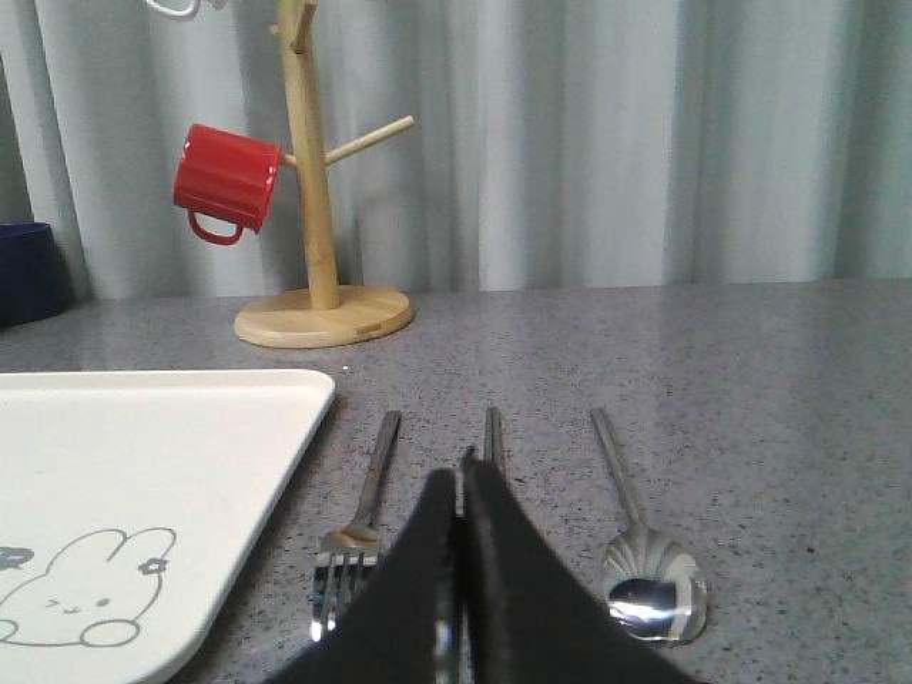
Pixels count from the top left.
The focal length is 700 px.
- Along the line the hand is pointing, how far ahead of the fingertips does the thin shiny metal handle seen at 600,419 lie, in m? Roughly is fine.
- approximately 0.26 meters
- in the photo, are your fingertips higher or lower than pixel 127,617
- higher
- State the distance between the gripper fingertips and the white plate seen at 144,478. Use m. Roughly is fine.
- approximately 0.29 meters
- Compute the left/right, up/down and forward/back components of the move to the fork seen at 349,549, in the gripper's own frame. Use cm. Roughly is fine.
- left by 4 centimeters, down by 10 centimeters, forward by 12 centimeters
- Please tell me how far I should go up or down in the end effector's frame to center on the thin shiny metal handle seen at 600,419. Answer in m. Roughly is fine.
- down by 0.12 meters
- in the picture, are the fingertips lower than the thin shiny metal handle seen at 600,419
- yes
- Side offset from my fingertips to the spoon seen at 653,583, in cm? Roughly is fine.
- right by 7 centimeters
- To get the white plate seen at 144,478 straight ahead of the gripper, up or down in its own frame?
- down
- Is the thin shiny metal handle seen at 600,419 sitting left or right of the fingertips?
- right
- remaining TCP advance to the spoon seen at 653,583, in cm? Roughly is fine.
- approximately 11 centimeters
